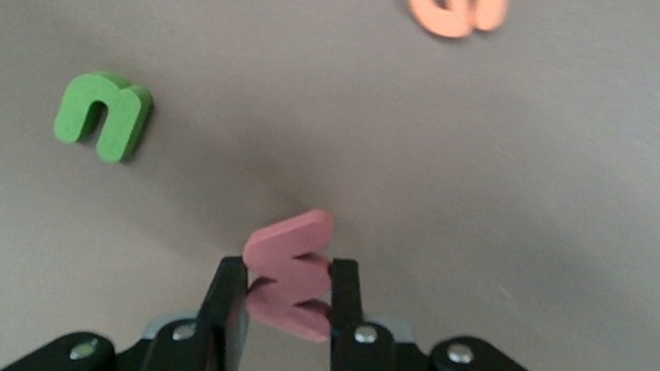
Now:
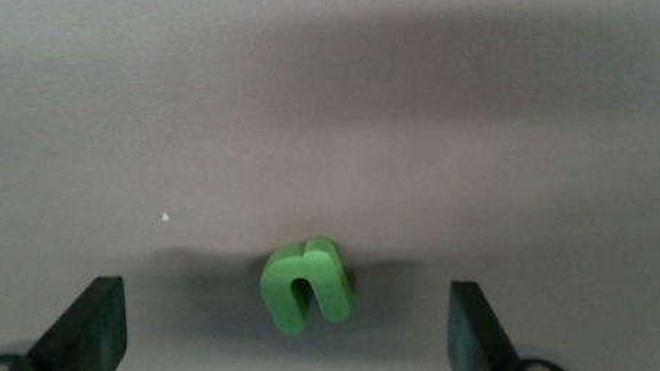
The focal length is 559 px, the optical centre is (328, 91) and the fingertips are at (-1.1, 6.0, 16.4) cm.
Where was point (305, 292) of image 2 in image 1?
[99, 117]
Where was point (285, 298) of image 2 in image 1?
[79, 108]
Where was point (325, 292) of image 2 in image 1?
[113, 128]
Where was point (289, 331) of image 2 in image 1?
[61, 136]
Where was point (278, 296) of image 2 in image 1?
[75, 103]
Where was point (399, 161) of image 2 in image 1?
[251, 86]
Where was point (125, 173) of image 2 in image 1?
out of view
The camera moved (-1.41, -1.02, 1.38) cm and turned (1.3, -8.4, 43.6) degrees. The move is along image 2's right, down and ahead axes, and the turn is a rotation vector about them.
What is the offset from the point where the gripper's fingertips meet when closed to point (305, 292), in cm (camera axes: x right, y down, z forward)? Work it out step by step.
Match in image 1: (99, 117)
Lens distortion: small
Without the rotation = (99, 117) rotated by (-1.3, 8.4, -43.6) degrees = (263, 244)
Disparity in y = 244 - 292 = -48 px
Pixels from centre = 244 - 91 = 153 px
Depth = (focal length * move down - pixels from centre * move ahead) / disparity = (559 * (-1.02) - 153 * 1.38) / (-48) = (-570.18 - 211.14) / (-48) = -781.32 / (-48) = 16.3 cm
Right of the camera = (x - centre x) * depth / focal length = (305 - 328) * 16.3 / 559 = -0.7 cm
Down from the camera = (y - centre y) * depth / focal length = (292 - 91) * 16.3 / 559 = 5.9 cm
Offset = (right, down, depth) - fingertips = (-0.7, 5.9, 16.3) - (-1.1, 6.0, 16.4) = (0.4, -0.1, -0.1) cm
Is that point where the fingertips would close? yes
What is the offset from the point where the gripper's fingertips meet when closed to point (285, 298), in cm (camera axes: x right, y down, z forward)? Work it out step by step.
Match in image 1: (79, 108)
Lens distortion: small
Without the rotation = (79, 108) rotated by (-1.3, 8.4, -43.6) degrees = (244, 250)
Disparity in y = 250 - 298 = -48 px
Pixels from centre = 250 - 91 = 159 px
Depth = (focal length * move down - pixels from centre * move ahead) / disparity = (559 * (-1.02) - 159 * 1.38) / (-48) = (-570.18 - 219.42) / (-48) = -789.6 / (-48) = 16.4 cm
Right of the camera = (x - centre x) * depth / focal length = (285 - 328) * 16.4 / 559 = -1.3 cm
Down from the camera = (y - centre y) * depth / focal length = (298 - 91) * 16.4 / 559 = 6.1 cm
Offset = (right, down, depth) - fingertips = (-1.3, 6.1, 16.4) - (-1.1, 6.0, 16.4) = (-0.2, 0.1, 0.0) cm
Is that point where the fingertips would close? yes
